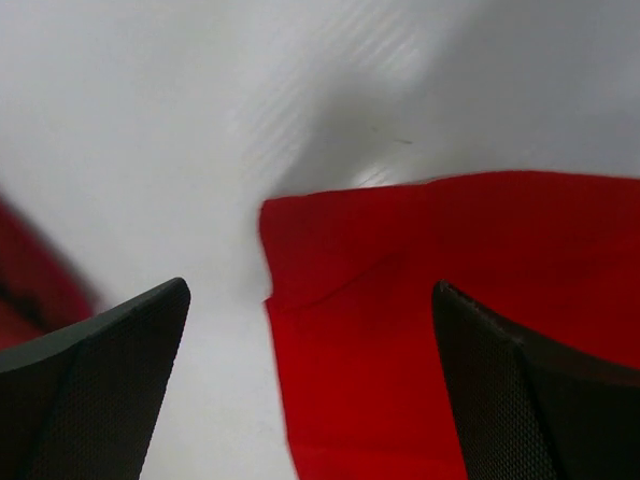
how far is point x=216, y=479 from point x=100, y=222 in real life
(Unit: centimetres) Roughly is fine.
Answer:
Around 18 centimetres.
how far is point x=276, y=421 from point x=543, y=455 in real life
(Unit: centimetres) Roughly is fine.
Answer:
Around 19 centimetres.
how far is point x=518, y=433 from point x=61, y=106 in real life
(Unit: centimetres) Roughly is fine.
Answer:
Around 23 centimetres.
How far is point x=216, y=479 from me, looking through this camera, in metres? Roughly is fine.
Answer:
0.28 metres, roughly.
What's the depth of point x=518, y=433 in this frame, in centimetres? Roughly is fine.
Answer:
Looks like 8 centimetres.
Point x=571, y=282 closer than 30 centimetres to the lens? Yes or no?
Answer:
Yes
